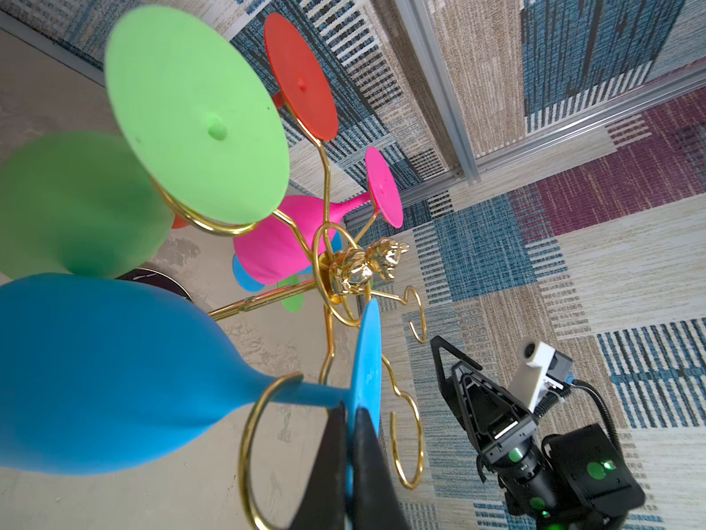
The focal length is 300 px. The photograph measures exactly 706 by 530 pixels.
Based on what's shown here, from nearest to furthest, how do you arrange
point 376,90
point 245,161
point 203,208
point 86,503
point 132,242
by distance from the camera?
point 203,208 < point 245,161 < point 132,242 < point 86,503 < point 376,90

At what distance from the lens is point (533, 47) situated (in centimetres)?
47.7

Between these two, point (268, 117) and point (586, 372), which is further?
point (586, 372)

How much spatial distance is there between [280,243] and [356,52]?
33.2 centimetres

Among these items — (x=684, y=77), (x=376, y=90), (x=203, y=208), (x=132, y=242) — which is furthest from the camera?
(x=684, y=77)

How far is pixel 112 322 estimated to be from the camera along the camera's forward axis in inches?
4.66

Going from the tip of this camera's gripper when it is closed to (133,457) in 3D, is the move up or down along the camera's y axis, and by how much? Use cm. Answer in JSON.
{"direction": "down", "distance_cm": 1.9}

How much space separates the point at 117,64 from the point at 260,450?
0.487m

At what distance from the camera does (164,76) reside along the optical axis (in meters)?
0.101

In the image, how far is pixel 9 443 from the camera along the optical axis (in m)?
0.102

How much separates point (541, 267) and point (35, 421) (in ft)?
2.544

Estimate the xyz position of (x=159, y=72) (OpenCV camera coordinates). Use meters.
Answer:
(-0.066, -0.062, 0.100)

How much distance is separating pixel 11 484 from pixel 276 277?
0.858ft

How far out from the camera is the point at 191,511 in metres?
0.351

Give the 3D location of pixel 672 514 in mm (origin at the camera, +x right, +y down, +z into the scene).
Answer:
(536, 389, 514)

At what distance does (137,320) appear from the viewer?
0.124m

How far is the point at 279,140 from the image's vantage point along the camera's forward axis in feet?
0.473

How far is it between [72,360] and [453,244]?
30.35 inches

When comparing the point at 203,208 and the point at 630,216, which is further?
the point at 630,216

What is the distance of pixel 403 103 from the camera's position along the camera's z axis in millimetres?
557

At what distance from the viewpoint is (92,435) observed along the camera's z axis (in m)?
0.104

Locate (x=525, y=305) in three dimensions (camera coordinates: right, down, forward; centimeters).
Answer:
(38.7, 8.4, 67.1)

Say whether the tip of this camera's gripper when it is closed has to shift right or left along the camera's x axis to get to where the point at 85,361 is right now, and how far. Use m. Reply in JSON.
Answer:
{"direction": "left", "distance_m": 0.095}

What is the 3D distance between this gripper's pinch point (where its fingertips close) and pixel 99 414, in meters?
0.088

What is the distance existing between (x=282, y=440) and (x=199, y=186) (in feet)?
1.598

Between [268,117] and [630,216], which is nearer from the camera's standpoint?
[268,117]

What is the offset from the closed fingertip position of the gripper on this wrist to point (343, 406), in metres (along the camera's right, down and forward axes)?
(-0.002, -0.009, -0.005)
